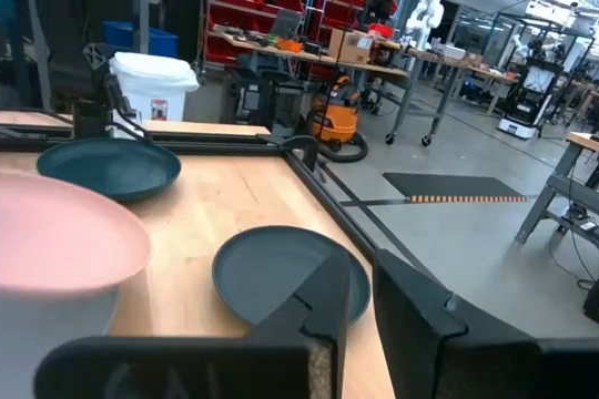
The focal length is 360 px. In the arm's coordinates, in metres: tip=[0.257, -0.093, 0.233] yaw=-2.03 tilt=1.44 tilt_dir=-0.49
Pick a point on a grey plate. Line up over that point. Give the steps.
Grey plate: pixel (19, 325)
Spot straight below the gripper: below the picture
Offset right in the picture ≈ -0.232 m
Offset up in the picture ≈ 0.137 m
Picture right, in the arm's axes = (cos(yaw), sin(yaw)) = (cos(-2.03), sin(-2.03)) = (-0.443, -0.896)
Picture up, in the arm's axes = (-sin(yaw), cos(yaw)) = (0.896, -0.443)
Move = offset right * picture right + offset up * picture up = -0.232 * (-0.443, -0.896) + 0.137 * (0.896, -0.443) = (0.226, 0.147) m
New position = tip + move = (0.257, -0.093) + (0.226, 0.147) = (0.483, 0.054) m
Length of the move = sqrt(0.226^2 + 0.147^2) = 0.270 m
Already lined up (within 0.02 m)? 0.270 >= 0.02, so no
